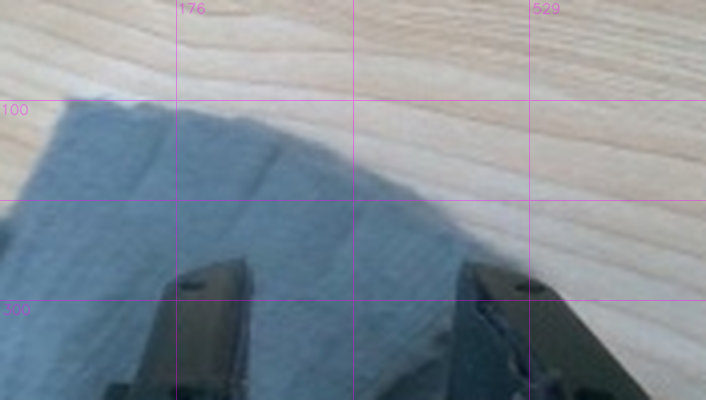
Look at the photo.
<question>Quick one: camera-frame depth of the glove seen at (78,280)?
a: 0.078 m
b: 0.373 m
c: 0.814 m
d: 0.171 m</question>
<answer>d</answer>
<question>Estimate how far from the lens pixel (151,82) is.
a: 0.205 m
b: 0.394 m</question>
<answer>a</answer>
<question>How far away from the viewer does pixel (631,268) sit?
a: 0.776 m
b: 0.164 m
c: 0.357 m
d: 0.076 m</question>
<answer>b</answer>
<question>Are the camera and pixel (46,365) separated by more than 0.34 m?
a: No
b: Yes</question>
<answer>a</answer>
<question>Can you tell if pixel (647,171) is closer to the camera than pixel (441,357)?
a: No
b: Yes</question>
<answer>a</answer>
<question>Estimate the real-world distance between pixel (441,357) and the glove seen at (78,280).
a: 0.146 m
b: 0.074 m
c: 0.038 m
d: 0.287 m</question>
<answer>b</answer>
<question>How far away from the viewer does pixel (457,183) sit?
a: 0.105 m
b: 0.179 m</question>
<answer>b</answer>
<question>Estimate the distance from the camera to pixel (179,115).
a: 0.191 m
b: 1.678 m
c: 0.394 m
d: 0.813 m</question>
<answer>a</answer>
